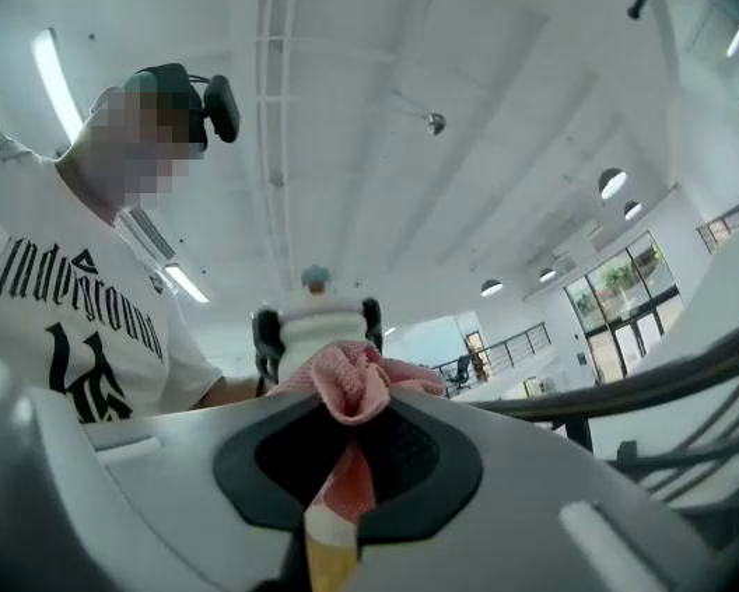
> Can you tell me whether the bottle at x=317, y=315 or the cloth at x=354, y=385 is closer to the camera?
the cloth
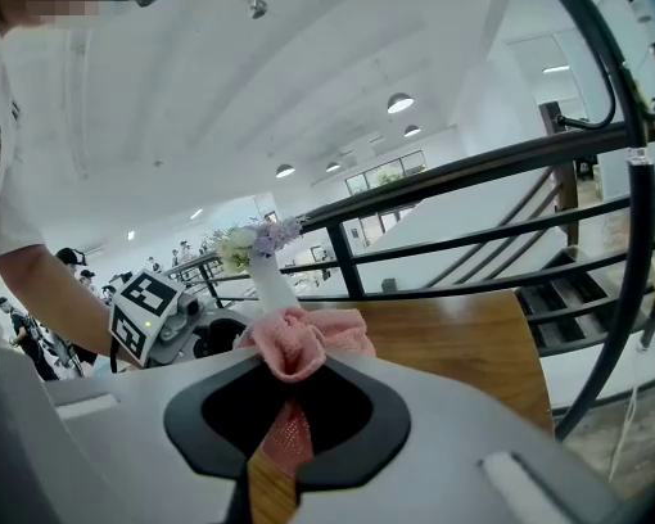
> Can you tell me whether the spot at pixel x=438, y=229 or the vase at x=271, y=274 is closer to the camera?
the vase at x=271, y=274
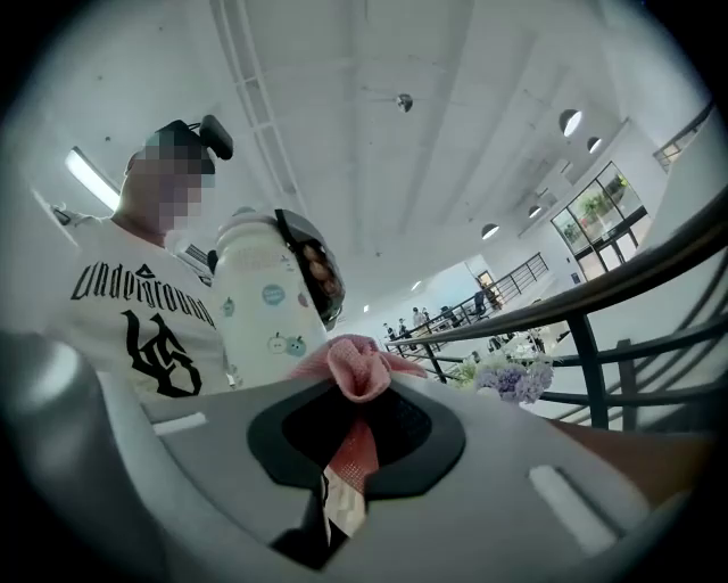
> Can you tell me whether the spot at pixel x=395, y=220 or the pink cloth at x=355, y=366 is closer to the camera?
the pink cloth at x=355, y=366
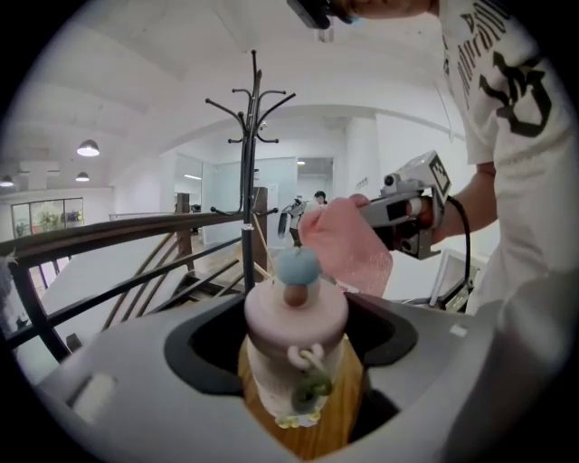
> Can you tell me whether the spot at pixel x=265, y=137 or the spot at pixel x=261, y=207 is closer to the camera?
the spot at pixel x=261, y=207
